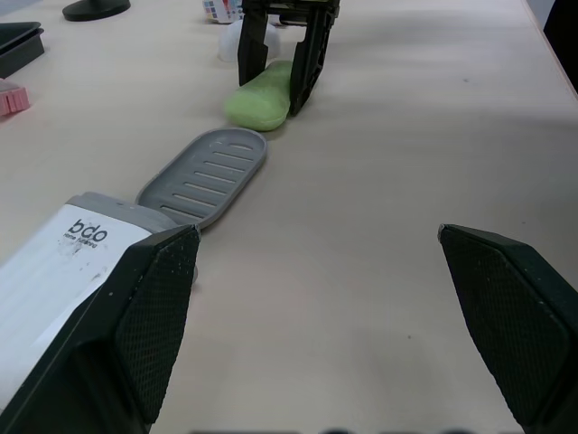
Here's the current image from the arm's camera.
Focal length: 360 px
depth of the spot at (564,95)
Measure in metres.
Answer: 0.277 metres
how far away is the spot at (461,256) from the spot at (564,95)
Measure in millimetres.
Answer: 274 millimetres
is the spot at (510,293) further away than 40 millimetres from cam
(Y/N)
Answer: Y
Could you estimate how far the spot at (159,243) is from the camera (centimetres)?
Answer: 7.8 centimetres
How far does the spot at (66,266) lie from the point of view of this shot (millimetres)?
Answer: 139 millimetres
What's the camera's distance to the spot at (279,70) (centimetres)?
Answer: 28.8 centimetres
